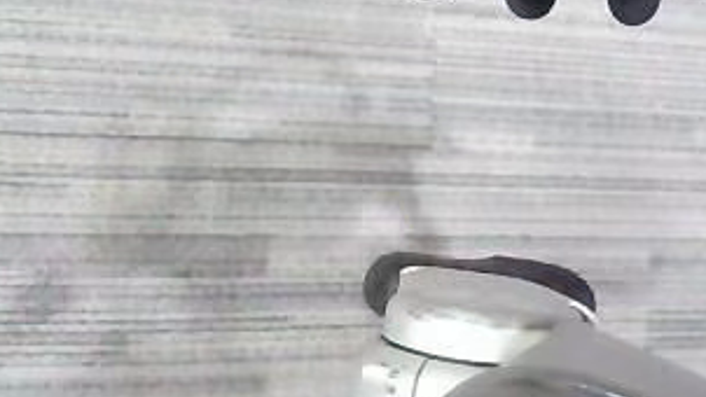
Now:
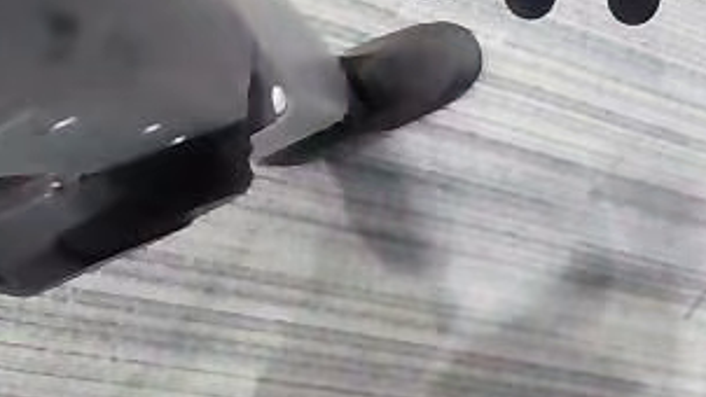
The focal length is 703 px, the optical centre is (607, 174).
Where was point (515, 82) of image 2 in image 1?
[557, 177]
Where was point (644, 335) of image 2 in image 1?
out of view
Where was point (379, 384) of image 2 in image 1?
out of view
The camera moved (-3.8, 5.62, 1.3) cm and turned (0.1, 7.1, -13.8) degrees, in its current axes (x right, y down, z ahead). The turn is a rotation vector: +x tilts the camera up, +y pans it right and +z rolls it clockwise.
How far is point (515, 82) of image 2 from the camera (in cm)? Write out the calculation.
Same point in image 1: (557, 177)
Lens distortion: small
With the camera's turn undone = (557, 177) rotated by (-0.1, -7.1, 13.8) degrees = (470, 155)
Shift in y = 155 − 82 = 73 px
Pixels from centre = 155 − 174 = -19 px
Depth = (focal length × move down − pixels from centre × move ahead) ÷ shift = (703 × 5.62 − (-19) × 1.3) ÷ 73 = (3950.86 − (-24.7)) ÷ 73 = 3975.56 ÷ 73 = 54.5 cm
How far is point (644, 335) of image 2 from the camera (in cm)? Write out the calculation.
Same point in image 1: out of view, so can't triangulate
Depth ≈ 57.3 cm
